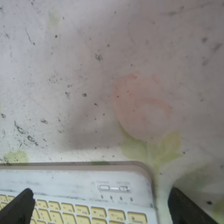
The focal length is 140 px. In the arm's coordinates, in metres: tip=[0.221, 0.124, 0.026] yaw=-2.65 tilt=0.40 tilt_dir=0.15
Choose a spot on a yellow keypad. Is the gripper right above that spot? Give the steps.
Yellow keypad: pixel (69, 179)
Where the gripper would land: (108, 178)
Offset right in the picture ≈ -0.037 m
Offset up in the picture ≈ -0.012 m
Picture right, in the arm's axes = (cos(yaw), sin(yaw)) = (cos(-2.65), sin(-2.65)) = (-0.882, -0.472)
Picture up, in the arm's axes = (-sin(yaw), cos(yaw)) = (0.472, -0.882)
Move = offset right * picture right + offset up * picture up = -0.037 * (-0.882, -0.472) + (-0.012) * (0.472, -0.882) = (0.027, 0.028) m
Target = tip + move = (0.221, 0.124) + (0.027, 0.028) = (0.248, 0.152) m
Distance to move = sqrt(0.027^2 + 0.028^2) = 0.039 m
Lined up (within 0.02 m)? 0.039 >= 0.02, so no
